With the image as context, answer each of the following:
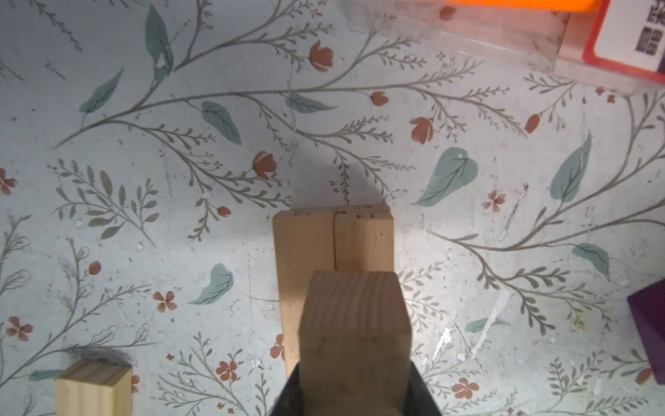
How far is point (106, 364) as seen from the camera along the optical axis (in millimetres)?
166

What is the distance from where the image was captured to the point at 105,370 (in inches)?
6.40

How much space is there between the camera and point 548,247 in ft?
0.454

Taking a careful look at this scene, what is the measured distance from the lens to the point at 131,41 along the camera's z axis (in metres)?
0.137

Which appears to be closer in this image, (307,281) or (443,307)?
(307,281)

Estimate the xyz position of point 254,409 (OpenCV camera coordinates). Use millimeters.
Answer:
(-45, 110, 167)

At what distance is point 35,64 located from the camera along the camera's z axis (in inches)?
5.56

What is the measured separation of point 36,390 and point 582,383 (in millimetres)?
315

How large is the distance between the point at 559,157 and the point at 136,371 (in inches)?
9.86

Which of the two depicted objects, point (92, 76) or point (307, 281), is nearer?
point (307, 281)

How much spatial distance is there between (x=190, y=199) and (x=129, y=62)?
6.3cm

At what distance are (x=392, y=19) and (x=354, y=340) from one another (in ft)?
0.408

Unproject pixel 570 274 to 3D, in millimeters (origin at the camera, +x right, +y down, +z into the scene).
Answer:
(126, 33, 140)

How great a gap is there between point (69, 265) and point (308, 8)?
17.0 centimetres

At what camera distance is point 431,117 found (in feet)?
0.434

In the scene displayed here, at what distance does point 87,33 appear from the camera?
0.137 metres

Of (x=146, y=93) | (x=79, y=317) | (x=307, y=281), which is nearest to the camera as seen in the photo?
(x=307, y=281)

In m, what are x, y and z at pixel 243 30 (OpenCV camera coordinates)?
(-0.039, -0.074, 0.132)

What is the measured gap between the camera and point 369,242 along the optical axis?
0.114 meters

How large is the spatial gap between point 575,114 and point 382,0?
0.336 feet

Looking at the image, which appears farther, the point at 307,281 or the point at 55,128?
the point at 55,128

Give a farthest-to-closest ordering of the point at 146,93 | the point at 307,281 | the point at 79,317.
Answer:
the point at 79,317
the point at 146,93
the point at 307,281

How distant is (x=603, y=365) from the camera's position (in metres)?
0.147
